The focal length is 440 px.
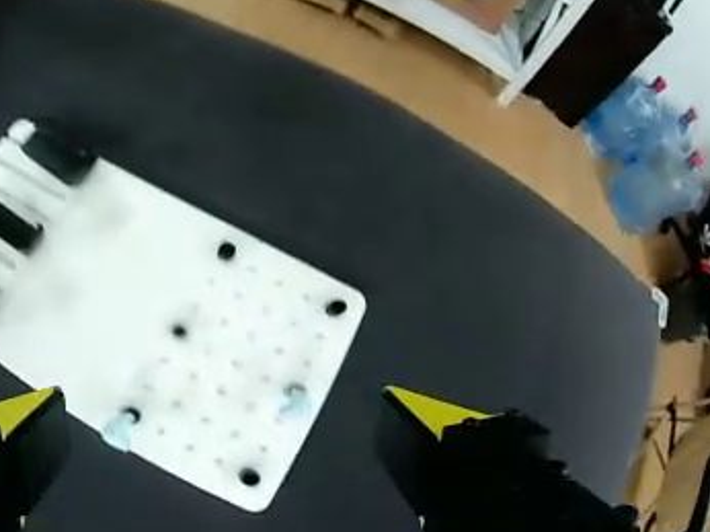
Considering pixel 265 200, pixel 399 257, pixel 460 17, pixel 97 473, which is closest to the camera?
pixel 97 473

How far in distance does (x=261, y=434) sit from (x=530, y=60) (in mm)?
1577

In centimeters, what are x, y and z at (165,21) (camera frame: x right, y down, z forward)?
(-16.4, -23.0, 33.0)

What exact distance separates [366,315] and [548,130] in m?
1.655

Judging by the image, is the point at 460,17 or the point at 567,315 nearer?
the point at 567,315

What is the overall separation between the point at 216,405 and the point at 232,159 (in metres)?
0.176

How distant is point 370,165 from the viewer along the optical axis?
34.2 cm

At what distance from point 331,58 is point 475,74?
60.7cm

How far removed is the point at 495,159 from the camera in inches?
56.92

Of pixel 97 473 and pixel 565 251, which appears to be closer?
pixel 97 473

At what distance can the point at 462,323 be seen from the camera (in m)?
0.325

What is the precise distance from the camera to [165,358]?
0.239 m

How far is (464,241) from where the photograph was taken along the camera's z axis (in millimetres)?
349

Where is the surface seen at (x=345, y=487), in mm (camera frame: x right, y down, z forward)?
(2, 144, 260)

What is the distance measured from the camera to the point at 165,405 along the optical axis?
9.09 inches

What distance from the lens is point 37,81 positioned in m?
0.269

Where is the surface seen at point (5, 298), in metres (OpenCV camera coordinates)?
(-0.219, 0.025, 0.210)

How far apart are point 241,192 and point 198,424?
0.531 ft

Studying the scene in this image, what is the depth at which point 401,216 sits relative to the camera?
1.101 ft

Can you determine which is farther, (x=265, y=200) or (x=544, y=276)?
(x=544, y=276)

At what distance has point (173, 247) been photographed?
0.860 feet

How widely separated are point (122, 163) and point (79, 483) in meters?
0.226

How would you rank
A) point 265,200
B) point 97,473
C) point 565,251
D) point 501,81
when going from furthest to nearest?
point 501,81, point 565,251, point 265,200, point 97,473
